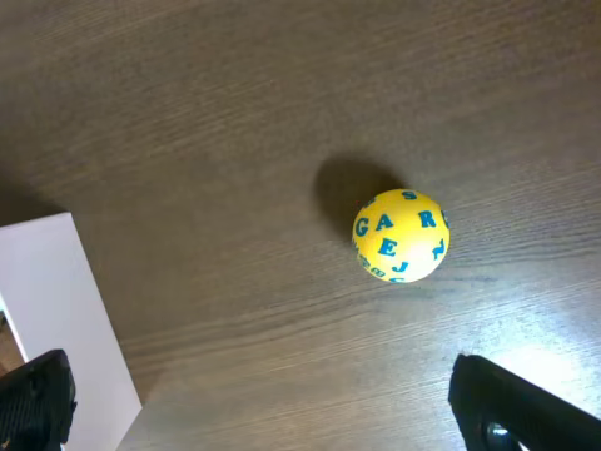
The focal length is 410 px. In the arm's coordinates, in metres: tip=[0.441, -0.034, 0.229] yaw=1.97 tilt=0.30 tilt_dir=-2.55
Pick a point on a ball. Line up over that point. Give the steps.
Ball: pixel (402, 238)
Where the gripper would land: (286, 229)
Gap right in the picture: about 0.076 m
Gap up in the picture: about 0.005 m, after correcting for the viewing angle (in raw pixels, the point is below the landing spot)
Picture right, in the arm's axes = (cos(yaw), sin(yaw)) = (cos(1.97), sin(1.97)) = (-0.389, 0.921)
Picture up, in the arm's axes = (-sin(yaw), cos(yaw)) = (-0.921, -0.389)
Move = gap right * picture right + gap up * picture up = 0.076 * (-0.389, 0.921) + 0.005 * (-0.921, -0.389) = (-0.034, 0.068) m
Goal = tip + move = (0.441, -0.034) + (-0.034, 0.068) = (0.407, 0.034) m
Length of the move = sqrt((-0.034)^2 + 0.068^2) = 0.076 m
Lined up already (within 0.02 m)? 0.076 >= 0.02, so no
